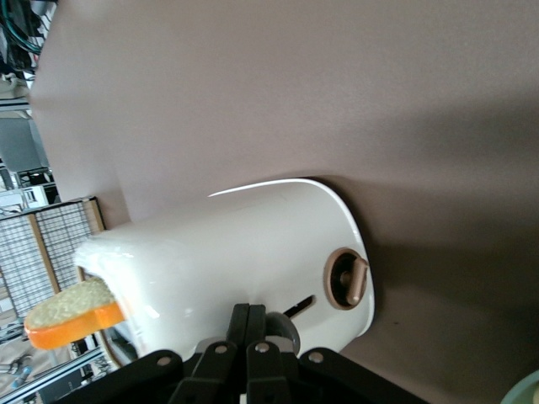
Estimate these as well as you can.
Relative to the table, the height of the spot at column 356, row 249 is 0.023 metres.
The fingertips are 0.116 metres off the table.
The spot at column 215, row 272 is 0.122 metres above the table.
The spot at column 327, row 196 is 0.022 metres above the table.
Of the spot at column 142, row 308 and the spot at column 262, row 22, the spot at column 262, row 22 is lower.
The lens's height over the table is 0.191 metres.
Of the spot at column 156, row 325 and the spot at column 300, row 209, the spot at column 156, row 325 is higher.
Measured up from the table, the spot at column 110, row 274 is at 0.159 metres.
